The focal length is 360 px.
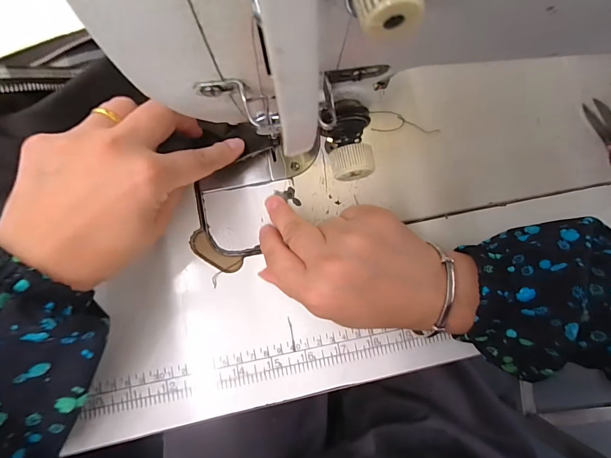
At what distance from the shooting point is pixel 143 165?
8.31 inches

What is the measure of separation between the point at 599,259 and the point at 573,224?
0.032m

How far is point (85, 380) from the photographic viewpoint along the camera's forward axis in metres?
0.225

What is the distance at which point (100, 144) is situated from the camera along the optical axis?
21.1 centimetres

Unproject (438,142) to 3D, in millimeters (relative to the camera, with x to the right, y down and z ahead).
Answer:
(112, -73, 294)

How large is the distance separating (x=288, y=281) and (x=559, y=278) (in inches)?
6.47

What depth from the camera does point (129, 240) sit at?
218 mm

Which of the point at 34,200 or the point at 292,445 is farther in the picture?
the point at 292,445

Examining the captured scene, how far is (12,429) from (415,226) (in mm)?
288

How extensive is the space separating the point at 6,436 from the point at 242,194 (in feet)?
0.651

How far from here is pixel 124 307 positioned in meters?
0.280

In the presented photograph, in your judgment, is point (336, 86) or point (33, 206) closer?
point (336, 86)

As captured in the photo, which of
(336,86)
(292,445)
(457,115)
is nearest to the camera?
(336,86)

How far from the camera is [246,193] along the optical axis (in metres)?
0.291

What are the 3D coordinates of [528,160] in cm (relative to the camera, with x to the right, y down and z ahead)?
(19.5, -6.0, 29.8)

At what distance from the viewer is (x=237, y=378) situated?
10.70 inches

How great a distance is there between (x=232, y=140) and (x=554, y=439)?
3.074 feet

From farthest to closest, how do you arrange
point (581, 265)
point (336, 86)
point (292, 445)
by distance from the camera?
point (292, 445), point (581, 265), point (336, 86)

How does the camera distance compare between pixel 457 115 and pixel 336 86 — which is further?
pixel 457 115

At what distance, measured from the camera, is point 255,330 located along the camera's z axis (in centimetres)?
27.8

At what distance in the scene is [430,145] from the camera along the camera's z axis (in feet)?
0.965

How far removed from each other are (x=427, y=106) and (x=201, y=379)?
28.0 cm

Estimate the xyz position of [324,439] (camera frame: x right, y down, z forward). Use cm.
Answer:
(2.2, 23.2, 39.6)
